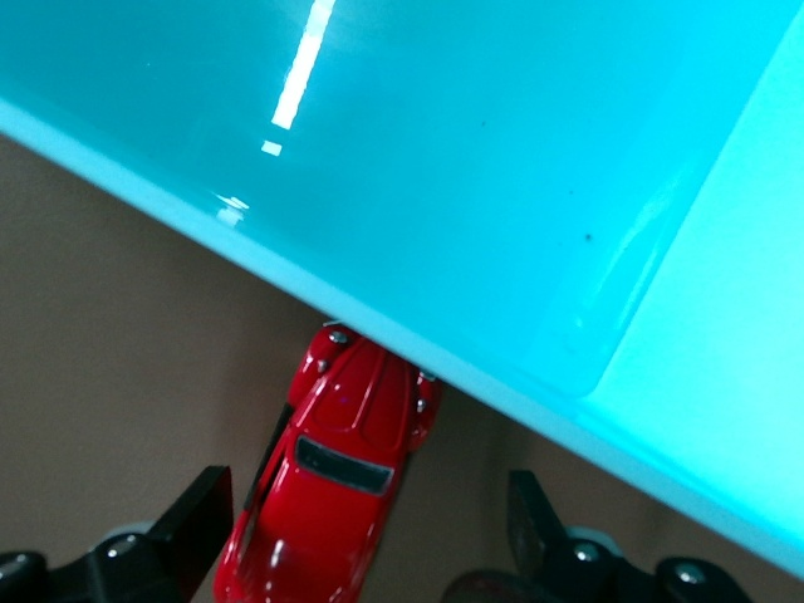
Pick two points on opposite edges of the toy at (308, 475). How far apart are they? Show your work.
Real span ≈ 3.8 cm
Endpoints: (265, 457), (388, 510)
Apparent span = √((388 − 265)² + (510 − 457)²) = 134 px
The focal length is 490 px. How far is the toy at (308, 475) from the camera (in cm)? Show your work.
Depth = focal length × real span ÷ apparent span = 490 × 3.8 ÷ 134 = 13.9 cm
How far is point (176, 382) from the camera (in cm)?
15.0
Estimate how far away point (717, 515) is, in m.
0.117
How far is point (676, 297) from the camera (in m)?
0.160
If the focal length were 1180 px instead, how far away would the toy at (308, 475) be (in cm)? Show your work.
Depth = focal length × real span ÷ apparent span = 1180 × 3.8 ÷ 134 = 33.5 cm
